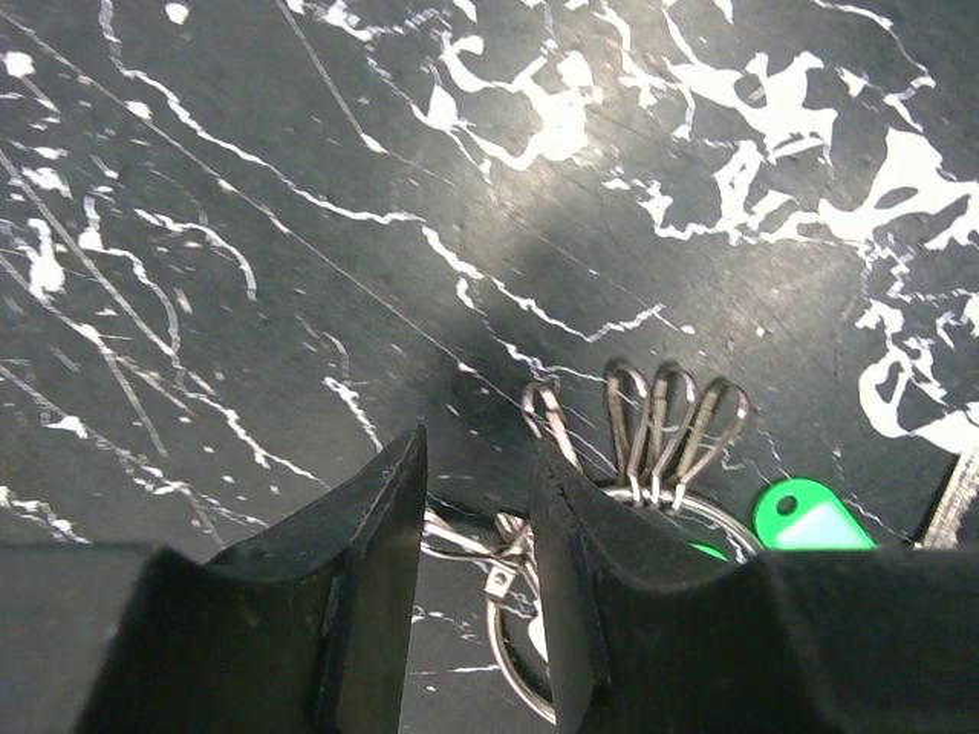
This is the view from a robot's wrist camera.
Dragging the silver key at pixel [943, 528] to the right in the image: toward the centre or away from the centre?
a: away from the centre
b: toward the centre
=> a: away from the centre
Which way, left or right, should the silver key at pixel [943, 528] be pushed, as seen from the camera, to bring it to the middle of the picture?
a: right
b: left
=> b: left
